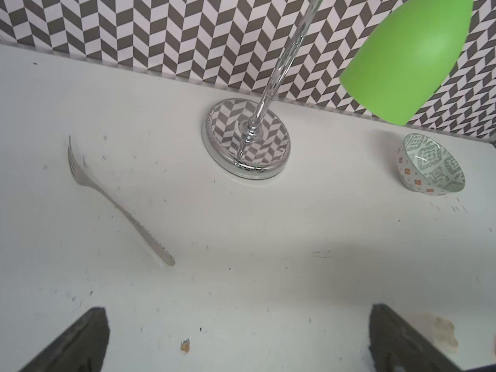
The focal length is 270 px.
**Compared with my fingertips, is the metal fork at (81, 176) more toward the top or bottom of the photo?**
Top

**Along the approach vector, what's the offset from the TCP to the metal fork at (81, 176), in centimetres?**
21 centimetres

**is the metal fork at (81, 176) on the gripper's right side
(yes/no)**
No

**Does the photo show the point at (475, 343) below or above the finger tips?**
Below

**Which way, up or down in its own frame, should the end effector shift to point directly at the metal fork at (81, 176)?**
Down

